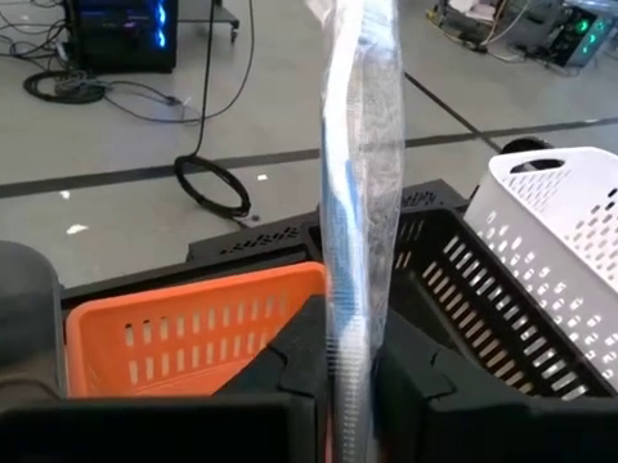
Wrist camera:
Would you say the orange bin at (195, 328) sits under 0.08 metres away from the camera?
No
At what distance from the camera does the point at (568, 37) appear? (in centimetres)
Depth: 385.9 centimetres.
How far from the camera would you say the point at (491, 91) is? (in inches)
Roughly 121.5 inches.
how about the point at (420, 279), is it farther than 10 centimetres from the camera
Yes
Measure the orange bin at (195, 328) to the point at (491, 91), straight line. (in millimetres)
Approximately 3388 millimetres.
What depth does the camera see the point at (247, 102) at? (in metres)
That's 2.138 metres.
